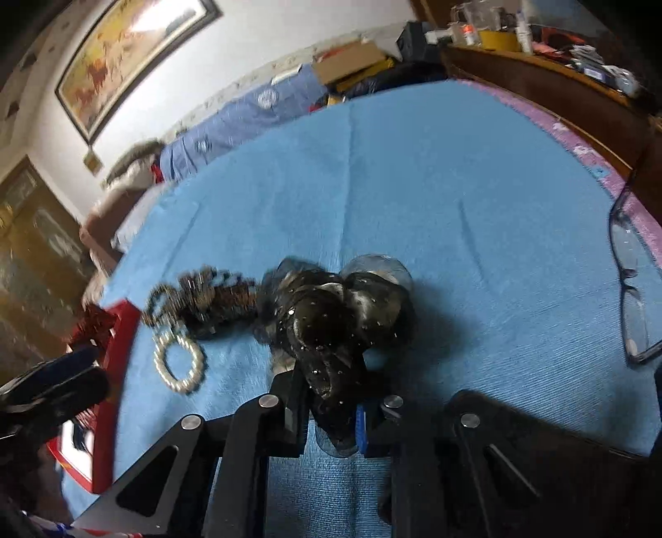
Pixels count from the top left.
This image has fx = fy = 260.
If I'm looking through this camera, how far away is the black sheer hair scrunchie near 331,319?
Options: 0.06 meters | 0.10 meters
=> 0.10 meters
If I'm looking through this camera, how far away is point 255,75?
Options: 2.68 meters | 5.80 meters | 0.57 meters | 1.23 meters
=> 1.23 meters
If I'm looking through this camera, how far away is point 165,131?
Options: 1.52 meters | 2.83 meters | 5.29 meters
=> 1.52 meters
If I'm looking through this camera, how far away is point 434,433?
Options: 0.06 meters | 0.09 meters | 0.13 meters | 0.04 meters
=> 0.06 meters
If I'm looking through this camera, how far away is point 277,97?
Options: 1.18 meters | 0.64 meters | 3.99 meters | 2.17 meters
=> 1.18 meters
